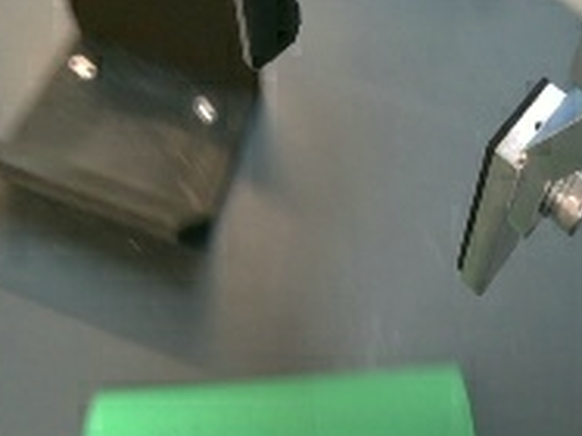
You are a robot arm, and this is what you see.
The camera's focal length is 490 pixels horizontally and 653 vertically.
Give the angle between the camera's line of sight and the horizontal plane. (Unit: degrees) About 56 deg
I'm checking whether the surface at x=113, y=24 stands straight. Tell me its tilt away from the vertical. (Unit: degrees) About 2 deg
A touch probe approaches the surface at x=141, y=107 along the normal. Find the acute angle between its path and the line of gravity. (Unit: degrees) About 1 deg
